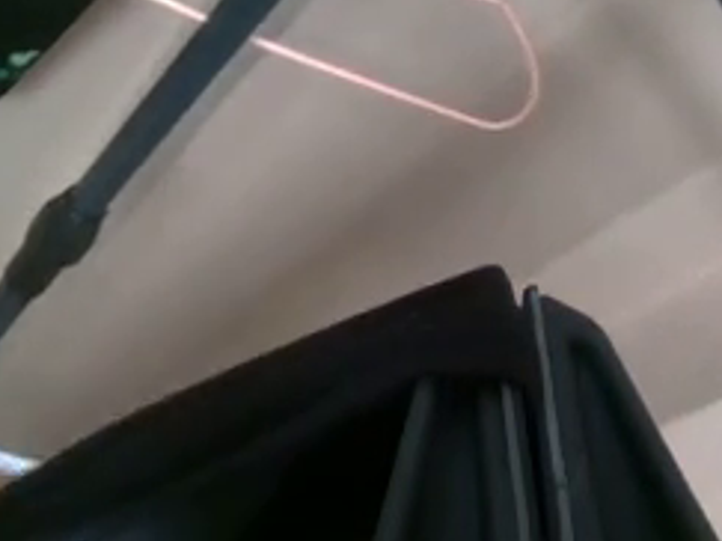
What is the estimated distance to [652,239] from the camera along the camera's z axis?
0.665 metres

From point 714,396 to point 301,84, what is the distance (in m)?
0.394

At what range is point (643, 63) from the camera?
0.618 m

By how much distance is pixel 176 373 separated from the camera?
3.475 feet

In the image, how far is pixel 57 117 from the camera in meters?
0.936

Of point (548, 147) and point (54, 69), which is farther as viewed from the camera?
point (54, 69)

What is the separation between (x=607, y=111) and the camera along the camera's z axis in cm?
64.4

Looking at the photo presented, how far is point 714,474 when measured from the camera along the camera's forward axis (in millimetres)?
715

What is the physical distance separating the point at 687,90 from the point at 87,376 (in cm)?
79.6

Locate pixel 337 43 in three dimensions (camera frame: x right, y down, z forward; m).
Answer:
(-0.014, -0.164, 0.727)

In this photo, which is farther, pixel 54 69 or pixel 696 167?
pixel 54 69

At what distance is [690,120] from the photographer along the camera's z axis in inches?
24.18

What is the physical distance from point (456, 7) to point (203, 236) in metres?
0.367

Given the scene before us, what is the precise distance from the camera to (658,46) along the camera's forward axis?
609mm

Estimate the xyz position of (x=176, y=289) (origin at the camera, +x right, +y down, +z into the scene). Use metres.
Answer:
(-0.181, 0.021, 0.991)

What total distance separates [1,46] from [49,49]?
0.082 meters

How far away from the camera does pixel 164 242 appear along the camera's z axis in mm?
953

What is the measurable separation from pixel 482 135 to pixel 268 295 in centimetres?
30.5

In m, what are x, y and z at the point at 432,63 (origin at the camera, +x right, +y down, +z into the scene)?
(0.054, -0.146, 0.704)

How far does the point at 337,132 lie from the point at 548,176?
185mm
